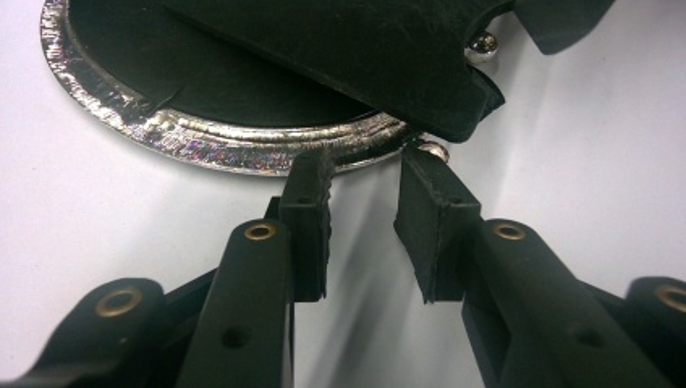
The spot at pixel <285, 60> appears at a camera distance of 11.2 centimeters.
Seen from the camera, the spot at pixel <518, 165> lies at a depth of 11.8 centimeters.
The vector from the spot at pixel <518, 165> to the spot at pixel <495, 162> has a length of 0.8 centimeters.
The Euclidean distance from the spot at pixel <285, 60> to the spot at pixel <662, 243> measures 12.9 centimeters.
